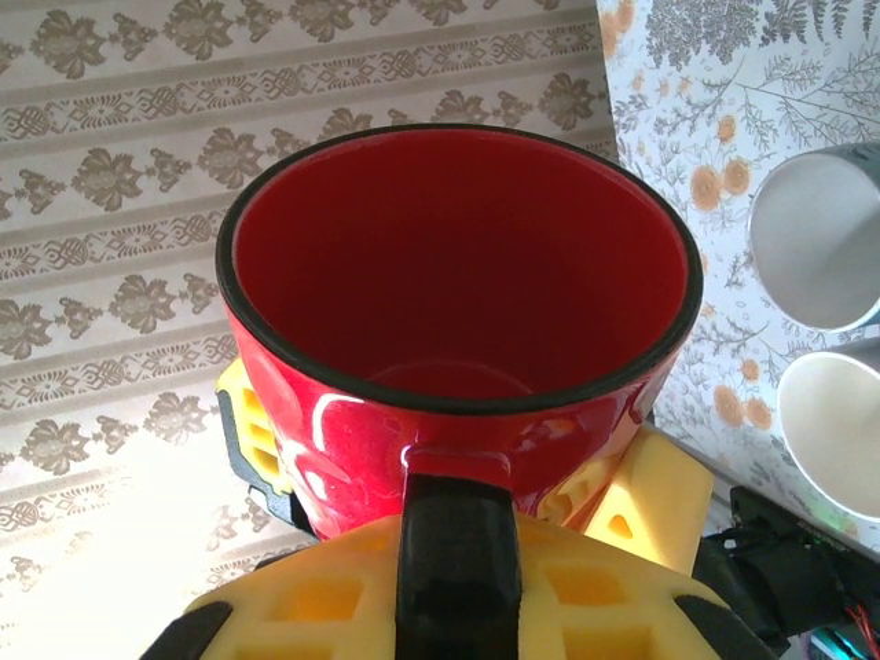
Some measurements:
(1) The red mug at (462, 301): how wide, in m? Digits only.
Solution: 0.08
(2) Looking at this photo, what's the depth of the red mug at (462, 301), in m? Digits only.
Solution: 0.16
